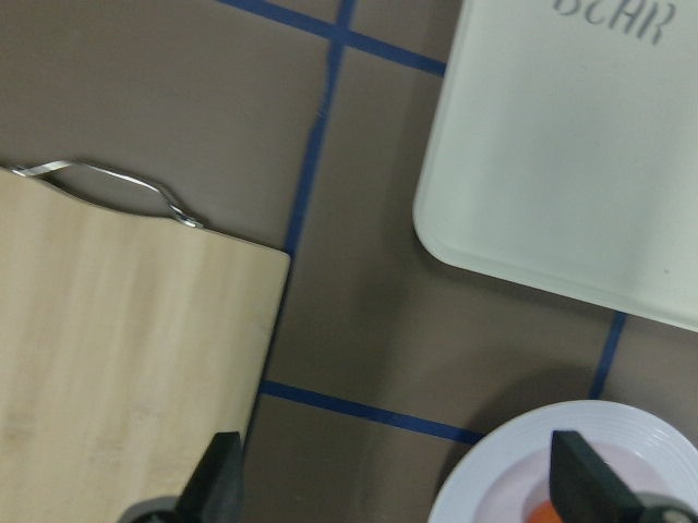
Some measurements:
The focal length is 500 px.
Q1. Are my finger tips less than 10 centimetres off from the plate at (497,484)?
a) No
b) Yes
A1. a)

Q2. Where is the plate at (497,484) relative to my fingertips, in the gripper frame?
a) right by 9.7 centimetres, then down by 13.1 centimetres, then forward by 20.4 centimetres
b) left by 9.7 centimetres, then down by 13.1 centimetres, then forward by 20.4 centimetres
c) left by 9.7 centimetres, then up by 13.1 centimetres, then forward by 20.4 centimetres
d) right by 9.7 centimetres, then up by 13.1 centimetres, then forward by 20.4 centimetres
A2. a)

